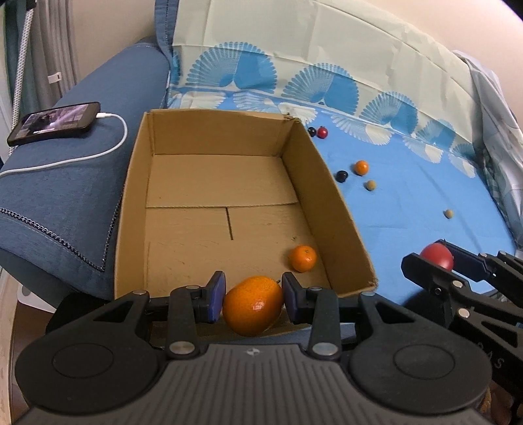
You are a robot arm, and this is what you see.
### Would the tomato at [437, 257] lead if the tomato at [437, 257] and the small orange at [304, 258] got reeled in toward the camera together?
Yes

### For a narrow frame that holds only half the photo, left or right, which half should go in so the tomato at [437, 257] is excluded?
Left

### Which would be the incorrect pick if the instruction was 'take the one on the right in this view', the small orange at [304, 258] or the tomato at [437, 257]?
The small orange

